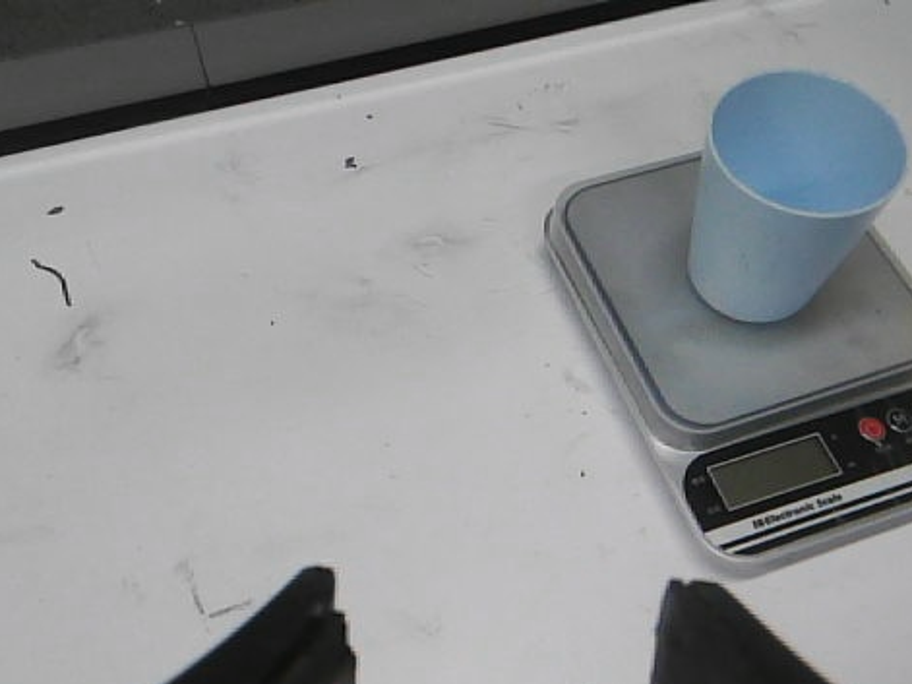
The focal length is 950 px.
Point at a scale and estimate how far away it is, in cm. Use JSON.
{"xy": [810, 431], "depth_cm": 41.1}
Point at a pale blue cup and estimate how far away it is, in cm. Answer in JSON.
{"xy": [804, 155], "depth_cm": 39.8}
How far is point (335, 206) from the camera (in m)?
0.489
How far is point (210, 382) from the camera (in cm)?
43.1
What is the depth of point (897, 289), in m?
0.435
